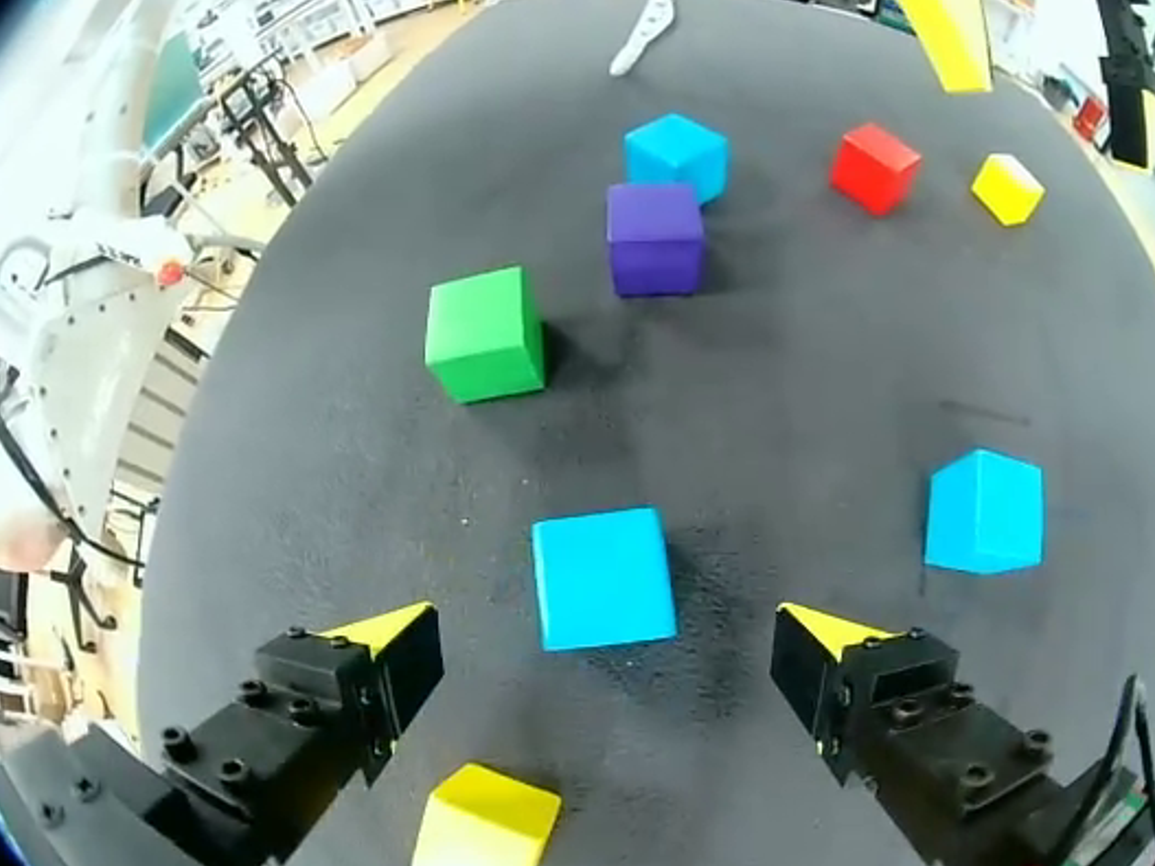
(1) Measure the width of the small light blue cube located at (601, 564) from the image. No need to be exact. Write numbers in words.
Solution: Twenty-nine millimetres
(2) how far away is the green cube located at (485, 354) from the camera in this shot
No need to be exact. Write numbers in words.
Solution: One hundred twenty-four millimetres
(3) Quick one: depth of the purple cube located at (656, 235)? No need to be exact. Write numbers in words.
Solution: One hundred thirty-three millimetres
